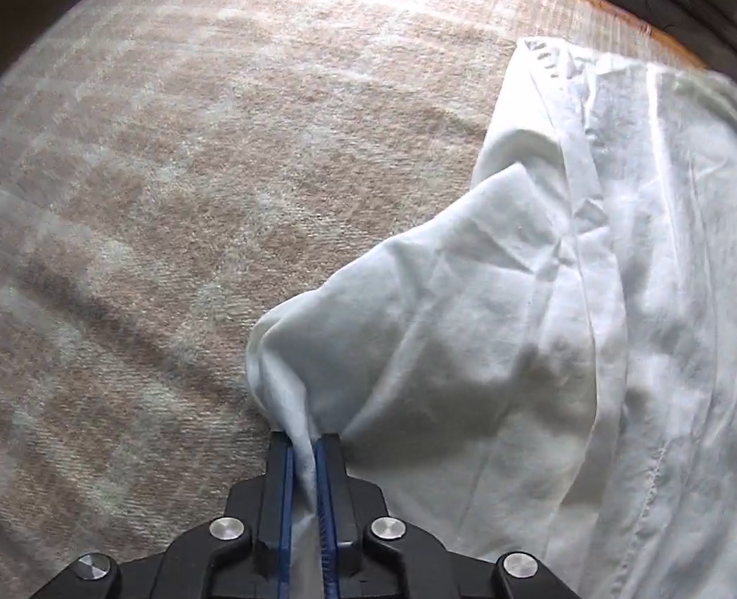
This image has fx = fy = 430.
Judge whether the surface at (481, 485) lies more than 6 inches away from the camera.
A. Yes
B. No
B

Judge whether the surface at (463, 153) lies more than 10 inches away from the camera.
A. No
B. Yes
A

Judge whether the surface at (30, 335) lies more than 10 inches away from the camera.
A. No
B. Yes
A

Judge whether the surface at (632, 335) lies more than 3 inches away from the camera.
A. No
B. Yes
B

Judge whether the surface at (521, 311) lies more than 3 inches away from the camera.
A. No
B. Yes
B

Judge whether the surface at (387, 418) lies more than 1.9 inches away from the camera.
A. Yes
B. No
A

